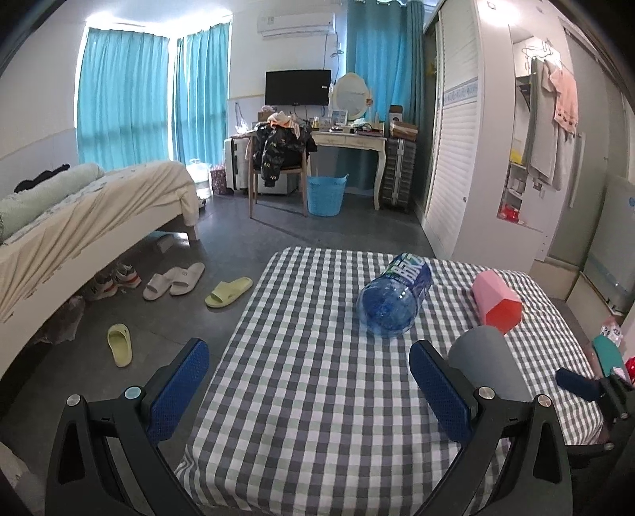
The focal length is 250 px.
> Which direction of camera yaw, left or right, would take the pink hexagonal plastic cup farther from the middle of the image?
left
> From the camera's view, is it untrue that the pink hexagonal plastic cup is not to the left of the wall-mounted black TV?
no
